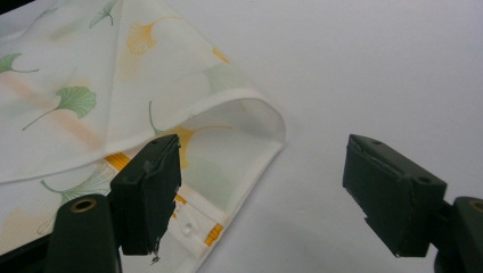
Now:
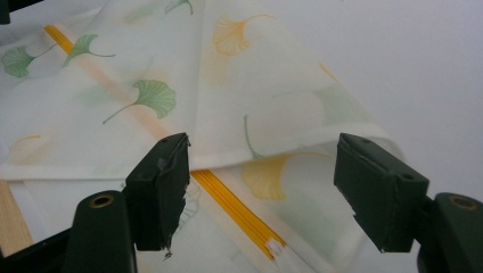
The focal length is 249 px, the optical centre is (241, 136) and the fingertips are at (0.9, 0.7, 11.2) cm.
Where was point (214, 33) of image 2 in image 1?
[128, 38]
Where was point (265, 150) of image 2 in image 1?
[165, 126]
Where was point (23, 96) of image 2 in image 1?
out of view
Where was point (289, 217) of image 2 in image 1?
[192, 180]
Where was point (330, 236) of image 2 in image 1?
[227, 190]
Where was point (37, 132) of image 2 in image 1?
out of view
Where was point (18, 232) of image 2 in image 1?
out of view
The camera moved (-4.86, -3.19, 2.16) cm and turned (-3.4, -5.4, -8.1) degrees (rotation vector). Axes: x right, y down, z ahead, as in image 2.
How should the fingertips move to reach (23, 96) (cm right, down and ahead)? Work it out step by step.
Match in image 1: out of view, so can't triangulate
Depth ≈ 23.9 cm
Right of the camera ≈ -21.2 cm
Down from the camera ≈ -3.9 cm
From the fingertips = (right, down, depth) − fingertips = (-21.2, -3.9, 23.9) − (0.9, 0.7, 11.2) = (-22.1, -4.6, 12.7) cm
Is that point where the fingertips would close? no
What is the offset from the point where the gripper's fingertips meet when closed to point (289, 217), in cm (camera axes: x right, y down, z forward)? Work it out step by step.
Match in image 1: (192, 180)
Lens distortion: small
Corrected for the turn = (192, 180) rotated by (3.4, 5.4, 8.1) degrees = (212, 159)
Shift in x = 212 − 289 = -77 px
Pixels from centre = 212 − 241 = -29 px
Depth = (focal length × move right − pixels from centre × move ahead) ÷ shift = (249 × (-4.86) − (-29) × 2.16) ÷ (-77) = (-1210.14 − (-62.64)) ÷ (-77) = -1147.5 ÷ (-77) = 14.9 cm
Right of the camera = (x − centre x) × depth ÷ focal length = (289 − 241) × 14.9 ÷ 249 = 2.9 cm
Down from the camera = (y − centre y) × depth ÷ focal length = (217 − 136) × 14.9 ÷ 249 = 4.8 cm
From the fingertips = (right, down, depth) − fingertips = (2.9, 4.8, 14.9) − (0.9, 0.7, 11.2) = (2.0, 4.1, 3.7) cm
Is that point where the fingertips would close? no
